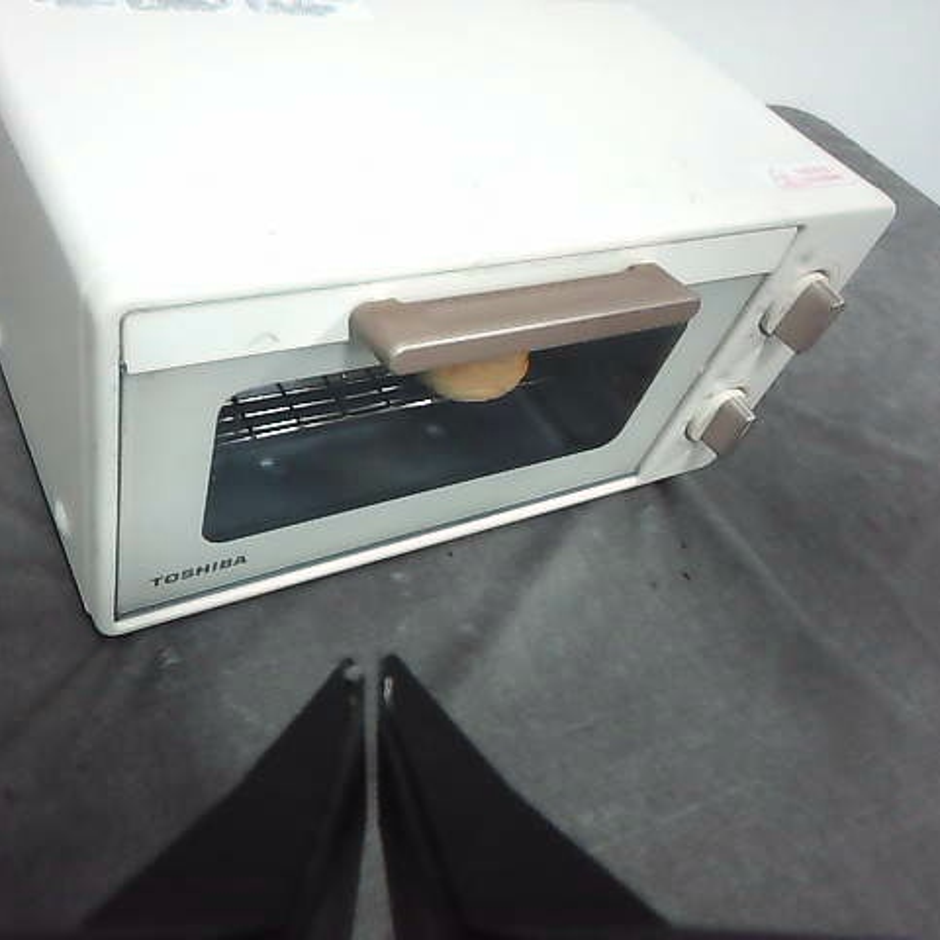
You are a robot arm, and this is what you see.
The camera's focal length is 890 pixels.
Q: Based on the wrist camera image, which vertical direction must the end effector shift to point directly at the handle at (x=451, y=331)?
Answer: Up
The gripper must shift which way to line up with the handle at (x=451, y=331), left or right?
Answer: Right
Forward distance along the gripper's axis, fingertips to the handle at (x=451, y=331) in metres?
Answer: 0.17 m
